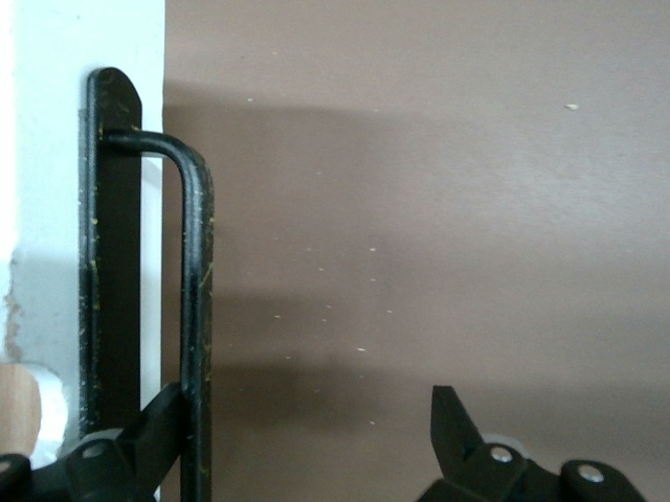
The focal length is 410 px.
The up/down move of the end effector in its own frame that lines it up with the handle bar seen at (x=197, y=292) is 2.1in up.
Compared with the fingertips, the handle bar seen at (x=197, y=292) sits off to the side by 1.4in left.
